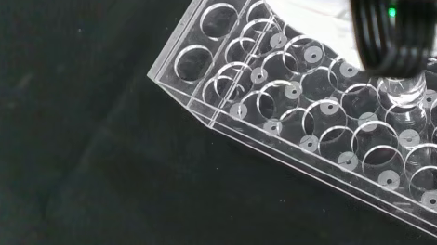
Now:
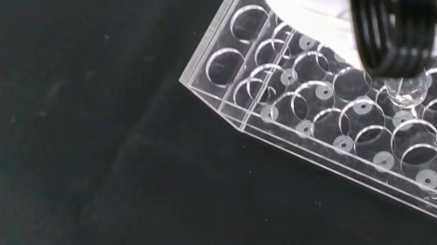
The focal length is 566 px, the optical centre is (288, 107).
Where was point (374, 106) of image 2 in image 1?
[338, 106]
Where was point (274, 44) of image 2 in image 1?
[243, 42]
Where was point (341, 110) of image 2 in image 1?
[305, 110]
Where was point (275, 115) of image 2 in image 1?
[244, 113]
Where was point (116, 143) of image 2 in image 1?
[85, 137]
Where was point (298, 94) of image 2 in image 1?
[265, 92]
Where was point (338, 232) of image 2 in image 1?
[301, 230]
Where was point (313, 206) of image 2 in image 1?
[278, 204]
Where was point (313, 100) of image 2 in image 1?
[283, 99]
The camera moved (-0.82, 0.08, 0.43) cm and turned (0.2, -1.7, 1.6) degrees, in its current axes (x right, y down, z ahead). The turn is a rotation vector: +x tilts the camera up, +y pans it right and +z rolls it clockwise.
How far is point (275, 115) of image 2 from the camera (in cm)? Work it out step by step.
Same point in image 1: (244, 113)
Lens distortion: small
Without the rotation = (244, 113) rotated by (-0.2, 1.7, -1.6) degrees = (261, 116)
Parallax in x = 261 − 275 = -14 px
Pixels from centre = 261 − 288 = -27 px
Depth = (focal length × move right − pixels from centre × move ahead) ÷ parallax = (566 × (-0.82) − (-27) × 0.43) ÷ (-14) = (-464.12 − (-11.61)) ÷ (-14) = -452.51 ÷ (-14) = 32.3 cm
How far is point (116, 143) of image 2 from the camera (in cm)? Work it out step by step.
Same point in image 1: (85, 137)
Lens distortion: small
Without the rotation = (85, 137) rotated by (-0.2, 1.7, -1.6) degrees = (105, 144)
Parallax in x = 105 − 116 = -11 px
Pixels from centre = 105 − 288 = -183 px
Depth = (focal length × move right − pixels from centre × move ahead) ÷ parallax = (566 × (-0.82) − (-183) × 0.43) ÷ (-11) = (-464.12 − (-78.69)) ÷ (-11) = -385.43 ÷ (-11) = 35.0 cm
